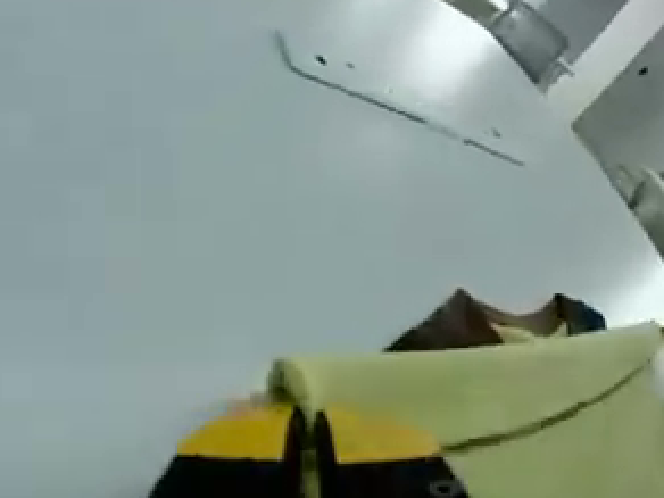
> Estimate the camera's range to the pale yellow cloth garment at [560, 437]. I need it in cm. Roughly is fine. Just the number.
21
> Which sits further from the lens, the spot at [210, 162] or the spot at [510, 85]?
spot at [510, 85]
> For the spot at [642, 212] and the spot at [540, 192], which is farther from the camera?
spot at [642, 212]
> Estimate the camera's range to the spot at [435, 326]. I need it in cm. Roughly is fine. Just the number.
21
> what depth is the spot at [339, 201] at
I need it in cm. Roughly is fine. Just the number.
24
